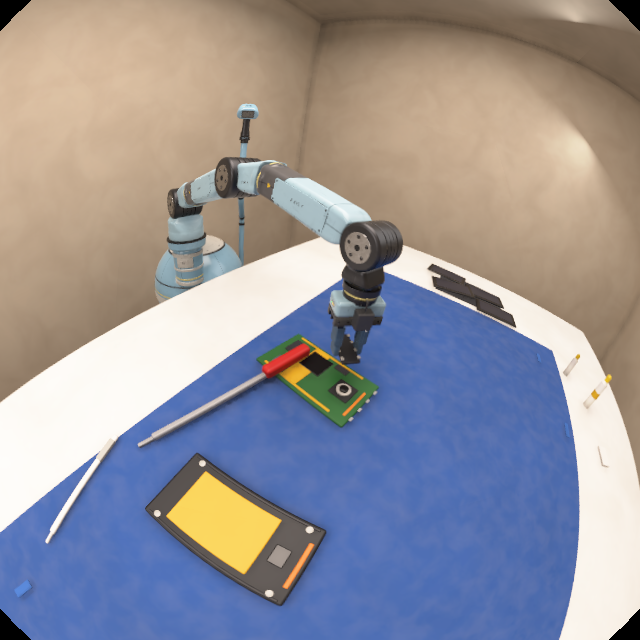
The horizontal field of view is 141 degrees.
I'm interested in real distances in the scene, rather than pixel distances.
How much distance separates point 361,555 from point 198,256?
118.1 centimetres

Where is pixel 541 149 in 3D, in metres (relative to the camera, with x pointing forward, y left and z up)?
(1.279, -1.879, 1.447)

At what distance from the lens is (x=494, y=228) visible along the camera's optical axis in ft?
6.140

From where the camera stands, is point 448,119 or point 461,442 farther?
point 448,119

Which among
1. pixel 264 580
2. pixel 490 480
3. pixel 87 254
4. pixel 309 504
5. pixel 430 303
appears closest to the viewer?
pixel 264 580

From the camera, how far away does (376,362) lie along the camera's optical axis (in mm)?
657

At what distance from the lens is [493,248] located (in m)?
1.955

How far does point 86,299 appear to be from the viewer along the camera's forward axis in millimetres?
1289

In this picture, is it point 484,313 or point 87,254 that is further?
point 87,254

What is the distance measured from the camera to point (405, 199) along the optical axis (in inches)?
87.32

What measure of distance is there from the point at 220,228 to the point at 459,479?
2417mm

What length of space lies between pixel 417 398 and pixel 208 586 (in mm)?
571

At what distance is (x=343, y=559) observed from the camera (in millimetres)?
275

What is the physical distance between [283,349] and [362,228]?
0.376m

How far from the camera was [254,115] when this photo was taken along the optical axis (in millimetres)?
879

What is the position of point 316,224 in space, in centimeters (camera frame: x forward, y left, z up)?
(43.2, 0.6, 16.6)

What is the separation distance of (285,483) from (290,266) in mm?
865

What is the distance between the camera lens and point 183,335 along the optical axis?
0.643m

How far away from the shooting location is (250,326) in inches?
28.28

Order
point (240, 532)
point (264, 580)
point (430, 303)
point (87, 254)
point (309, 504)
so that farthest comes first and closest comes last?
point (87, 254), point (430, 303), point (309, 504), point (240, 532), point (264, 580)

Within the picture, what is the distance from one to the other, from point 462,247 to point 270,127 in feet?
7.130

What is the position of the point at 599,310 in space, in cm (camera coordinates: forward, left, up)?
(146.9, -272.5, 9.3)
